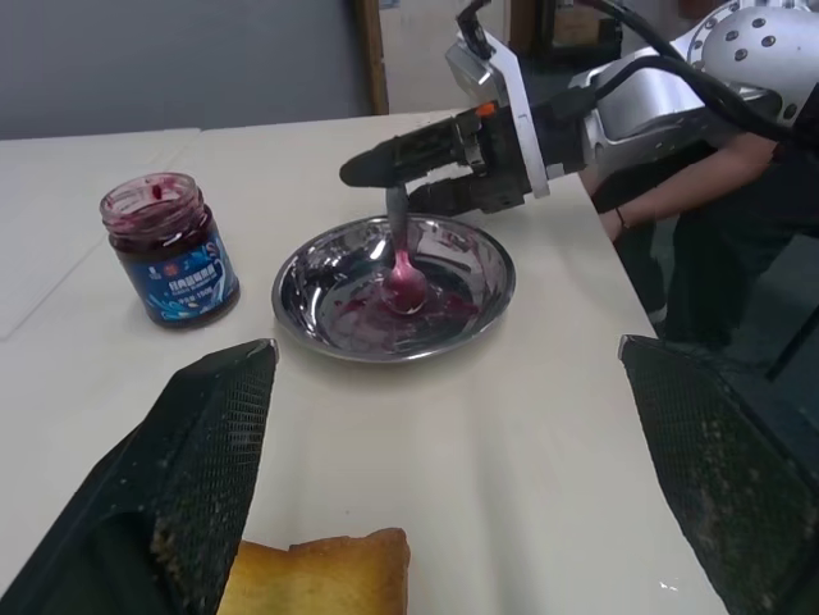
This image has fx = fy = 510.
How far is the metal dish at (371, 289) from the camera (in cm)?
28.9
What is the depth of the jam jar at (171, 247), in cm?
28.9
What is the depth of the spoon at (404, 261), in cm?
30.7
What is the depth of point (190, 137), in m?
0.590
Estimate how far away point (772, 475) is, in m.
0.061
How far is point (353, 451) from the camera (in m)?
0.234
